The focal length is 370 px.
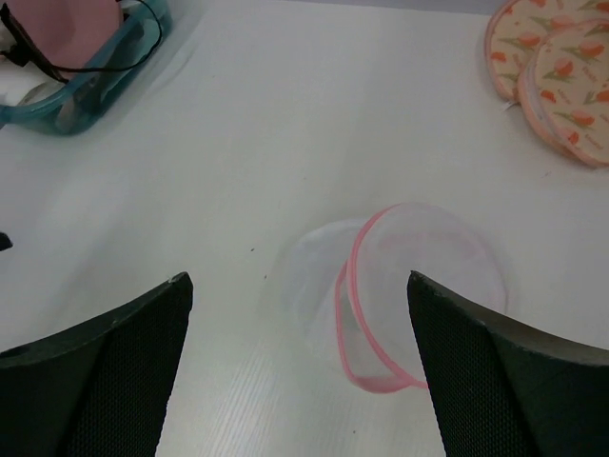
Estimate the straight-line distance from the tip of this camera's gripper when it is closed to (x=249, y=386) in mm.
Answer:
261

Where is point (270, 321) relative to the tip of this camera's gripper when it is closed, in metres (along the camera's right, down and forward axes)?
(-0.032, 0.076, 0.244)

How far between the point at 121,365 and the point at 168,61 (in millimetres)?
652

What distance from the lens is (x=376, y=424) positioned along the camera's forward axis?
33.5cm

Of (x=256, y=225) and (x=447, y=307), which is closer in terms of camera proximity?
(x=447, y=307)

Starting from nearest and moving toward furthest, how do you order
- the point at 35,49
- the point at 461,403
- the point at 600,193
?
the point at 461,403 → the point at 600,193 → the point at 35,49

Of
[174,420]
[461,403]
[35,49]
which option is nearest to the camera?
[461,403]

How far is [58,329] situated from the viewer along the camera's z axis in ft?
1.407

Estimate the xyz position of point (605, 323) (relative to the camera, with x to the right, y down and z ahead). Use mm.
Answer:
(282, 87, 343)

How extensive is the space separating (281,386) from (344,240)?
6.61 inches

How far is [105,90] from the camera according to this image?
1.899 feet

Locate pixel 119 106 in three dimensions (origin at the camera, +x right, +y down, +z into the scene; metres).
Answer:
(-0.296, -0.199, 0.596)

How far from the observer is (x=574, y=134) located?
0.396 m

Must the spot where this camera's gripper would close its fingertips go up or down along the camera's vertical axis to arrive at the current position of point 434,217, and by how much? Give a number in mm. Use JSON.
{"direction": "up", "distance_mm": 34}

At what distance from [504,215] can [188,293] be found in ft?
1.228

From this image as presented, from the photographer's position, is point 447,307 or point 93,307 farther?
point 93,307

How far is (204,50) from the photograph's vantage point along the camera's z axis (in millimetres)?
627

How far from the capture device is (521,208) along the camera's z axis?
407 millimetres

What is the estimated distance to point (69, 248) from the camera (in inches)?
18.90

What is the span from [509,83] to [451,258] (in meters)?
0.244

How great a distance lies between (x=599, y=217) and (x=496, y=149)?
130mm

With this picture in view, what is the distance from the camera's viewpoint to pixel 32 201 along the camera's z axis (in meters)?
0.528

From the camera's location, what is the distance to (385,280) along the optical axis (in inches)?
15.49

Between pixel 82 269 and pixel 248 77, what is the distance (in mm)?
364

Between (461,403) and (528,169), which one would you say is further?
(528,169)

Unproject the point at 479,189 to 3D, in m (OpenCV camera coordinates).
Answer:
(0.202, -0.045, 0.425)

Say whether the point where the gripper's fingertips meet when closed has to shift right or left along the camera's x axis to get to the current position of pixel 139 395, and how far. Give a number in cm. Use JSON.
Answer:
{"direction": "left", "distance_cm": 4.3}
